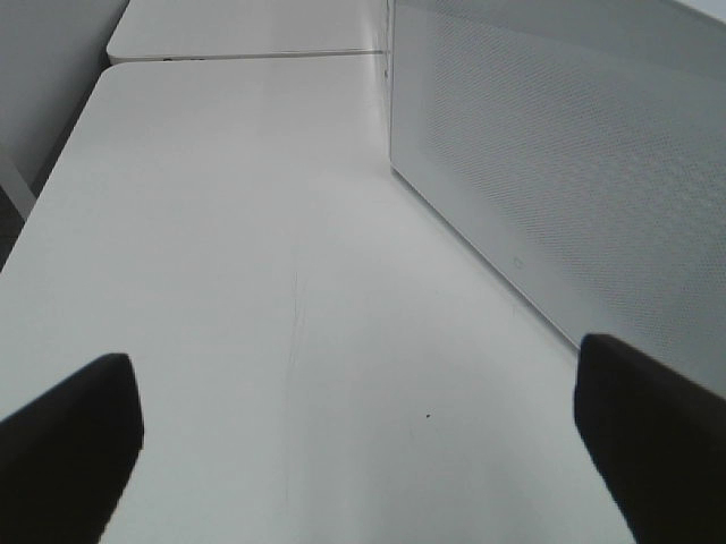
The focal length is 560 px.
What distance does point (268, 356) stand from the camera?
404 millimetres

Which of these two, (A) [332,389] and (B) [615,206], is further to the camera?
(A) [332,389]

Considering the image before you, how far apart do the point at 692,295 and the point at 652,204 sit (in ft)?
0.166

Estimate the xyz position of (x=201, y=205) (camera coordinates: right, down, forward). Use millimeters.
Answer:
(-146, -38, 514)

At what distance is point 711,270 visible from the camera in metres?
0.273

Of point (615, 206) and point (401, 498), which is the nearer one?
point (615, 206)

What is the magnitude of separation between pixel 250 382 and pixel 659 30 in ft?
1.035

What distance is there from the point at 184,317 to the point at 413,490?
211mm

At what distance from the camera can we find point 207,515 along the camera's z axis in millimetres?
332

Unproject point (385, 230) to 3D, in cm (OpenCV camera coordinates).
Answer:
(2.1, -1.5, 48.5)

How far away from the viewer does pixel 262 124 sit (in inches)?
23.44

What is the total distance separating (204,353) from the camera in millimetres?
408

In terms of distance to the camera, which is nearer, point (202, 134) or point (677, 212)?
point (677, 212)

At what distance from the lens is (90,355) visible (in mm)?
409

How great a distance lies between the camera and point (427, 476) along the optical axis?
1.125 feet

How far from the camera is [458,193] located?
44.8cm

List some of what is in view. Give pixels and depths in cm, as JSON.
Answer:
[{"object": "perforated white panel", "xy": [545, 171], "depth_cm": 34.9}]

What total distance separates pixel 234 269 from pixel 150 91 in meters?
0.303
